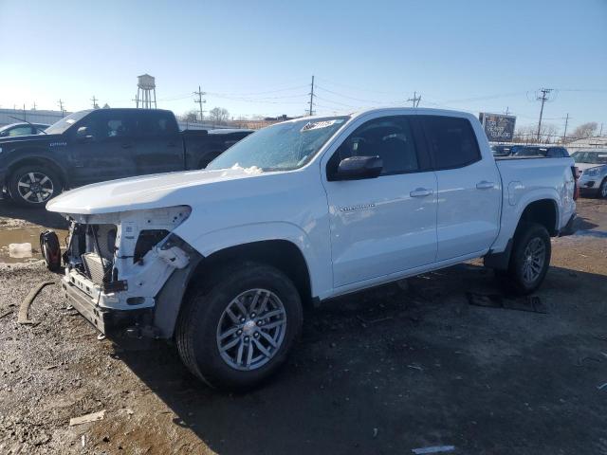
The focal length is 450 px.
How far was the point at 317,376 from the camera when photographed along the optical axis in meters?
3.40

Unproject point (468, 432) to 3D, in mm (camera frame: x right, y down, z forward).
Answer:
(1005, 1254, 2777)

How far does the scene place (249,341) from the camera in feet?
10.3

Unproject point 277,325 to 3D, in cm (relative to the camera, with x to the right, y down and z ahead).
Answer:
(-19, 70, 326)

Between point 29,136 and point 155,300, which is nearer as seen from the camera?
point 155,300

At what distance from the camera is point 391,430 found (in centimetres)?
278

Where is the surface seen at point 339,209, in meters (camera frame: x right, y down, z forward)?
(0.27, -0.13, 3.43)

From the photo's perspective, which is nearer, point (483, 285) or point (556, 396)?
point (556, 396)

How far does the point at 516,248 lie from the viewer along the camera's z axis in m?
5.01

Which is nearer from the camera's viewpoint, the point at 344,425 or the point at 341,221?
the point at 344,425

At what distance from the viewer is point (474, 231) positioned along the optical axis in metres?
4.53

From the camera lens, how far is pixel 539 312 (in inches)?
189

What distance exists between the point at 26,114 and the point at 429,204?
169 feet

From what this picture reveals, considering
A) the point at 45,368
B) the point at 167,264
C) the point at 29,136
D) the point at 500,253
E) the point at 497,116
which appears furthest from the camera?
the point at 497,116

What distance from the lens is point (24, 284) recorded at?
203 inches

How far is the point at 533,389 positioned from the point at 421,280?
8.16 ft

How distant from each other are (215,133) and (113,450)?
9.27 m

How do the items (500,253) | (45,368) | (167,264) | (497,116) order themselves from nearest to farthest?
(167,264) → (45,368) → (500,253) → (497,116)

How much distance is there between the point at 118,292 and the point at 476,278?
15.3 feet

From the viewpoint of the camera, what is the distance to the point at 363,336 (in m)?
4.11

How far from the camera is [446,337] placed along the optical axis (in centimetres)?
411

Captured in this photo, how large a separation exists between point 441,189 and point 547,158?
2086 millimetres

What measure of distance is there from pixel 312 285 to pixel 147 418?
141 centimetres
